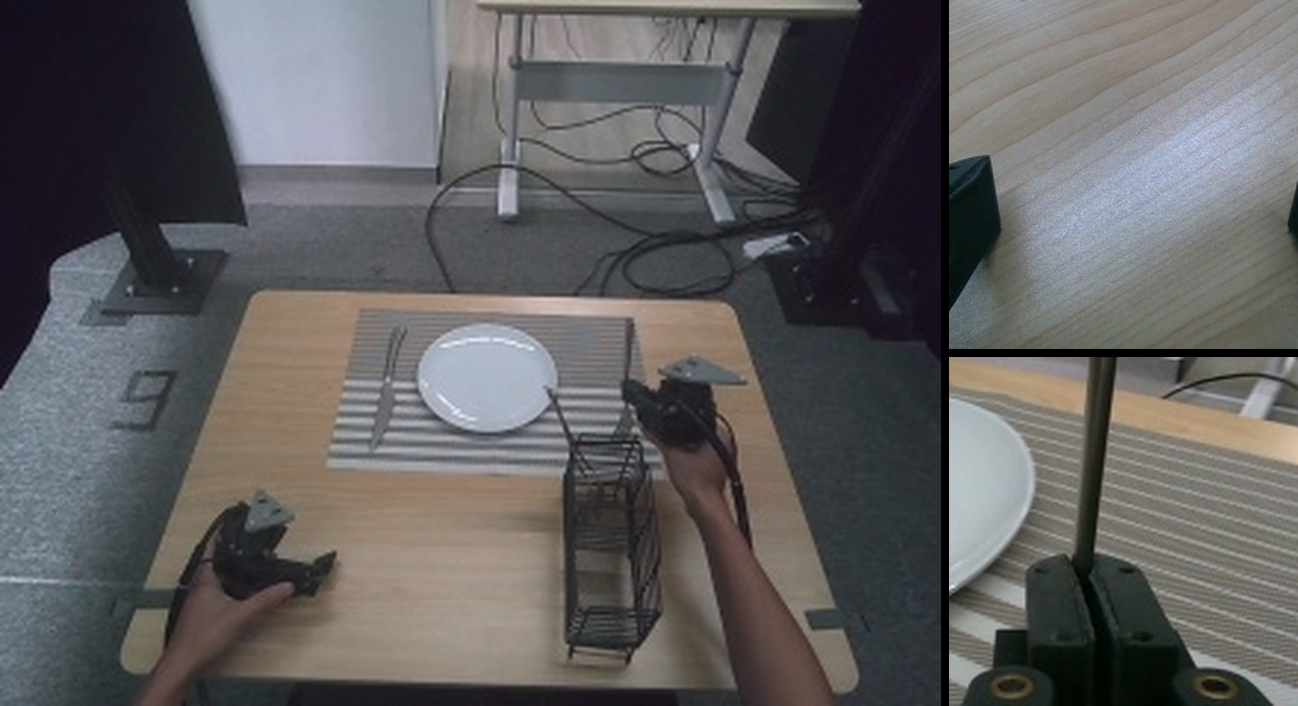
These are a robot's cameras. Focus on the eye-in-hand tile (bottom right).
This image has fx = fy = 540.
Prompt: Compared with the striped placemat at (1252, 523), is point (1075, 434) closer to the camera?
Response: No.

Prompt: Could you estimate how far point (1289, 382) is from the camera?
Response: 1.667 m.

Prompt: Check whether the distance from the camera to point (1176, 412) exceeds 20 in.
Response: No.

